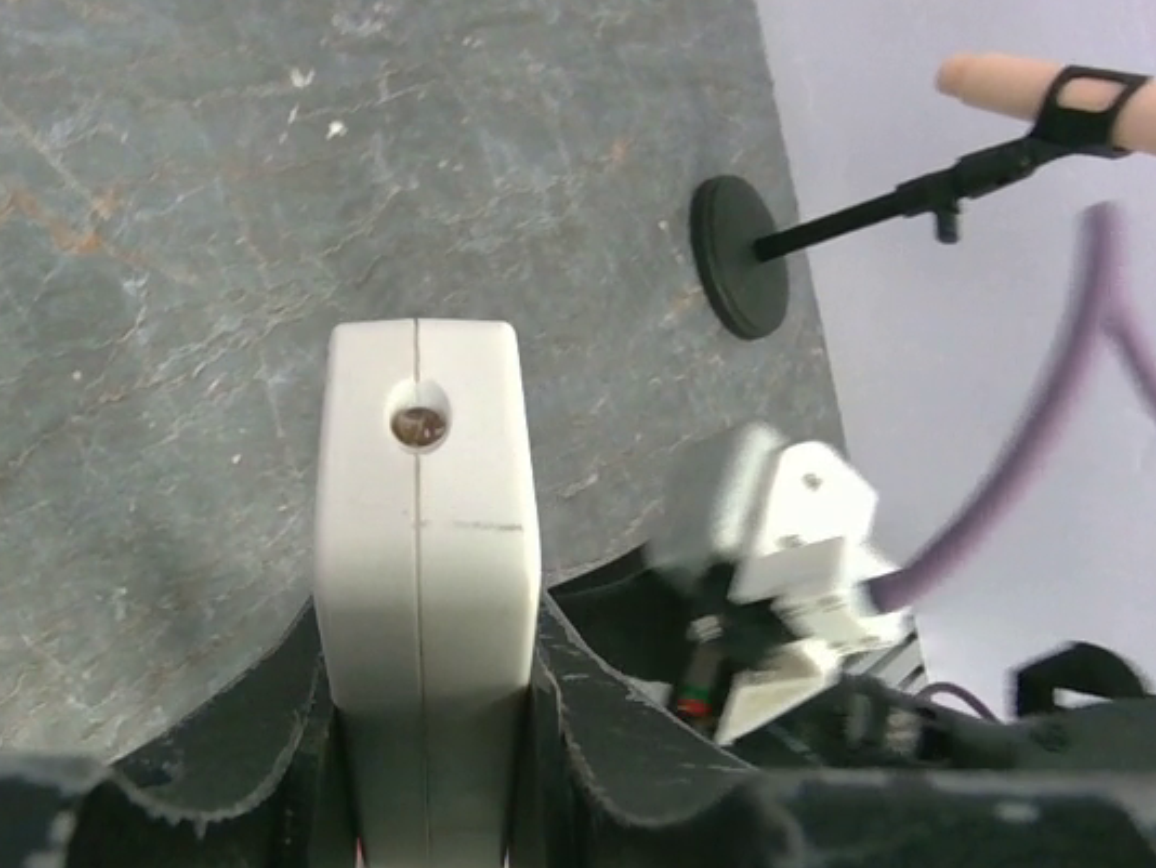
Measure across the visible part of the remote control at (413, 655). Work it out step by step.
True size ≈ 2.0 cm
Edges: (323, 655), (533, 655)
Apparent size = 533 − 323 = 210 px
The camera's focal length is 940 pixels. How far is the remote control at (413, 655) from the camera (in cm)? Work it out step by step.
Distance from the camera = focal length × true size / apparent size = 940 × 2.0 / 210 = 9.0 cm
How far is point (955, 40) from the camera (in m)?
0.725
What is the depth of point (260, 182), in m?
0.363
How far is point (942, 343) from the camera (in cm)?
75.9
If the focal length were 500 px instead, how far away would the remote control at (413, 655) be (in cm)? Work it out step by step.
Distance from the camera = focal length × true size / apparent size = 500 × 2.0 / 210 = 4.8 cm
